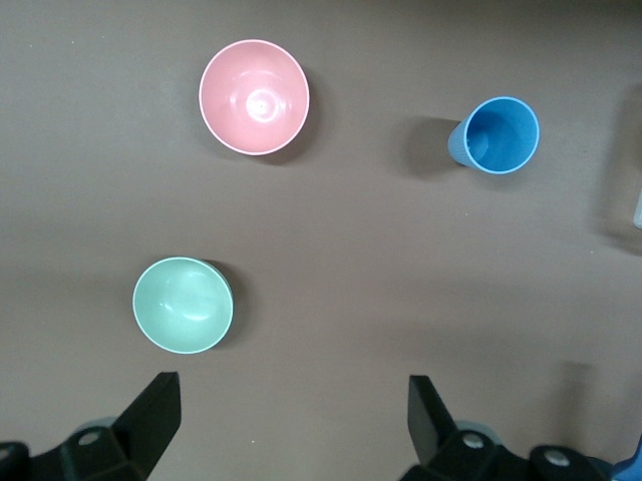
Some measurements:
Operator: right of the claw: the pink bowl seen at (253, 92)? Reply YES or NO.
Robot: NO
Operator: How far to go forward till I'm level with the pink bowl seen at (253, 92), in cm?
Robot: 37.5 centimetres
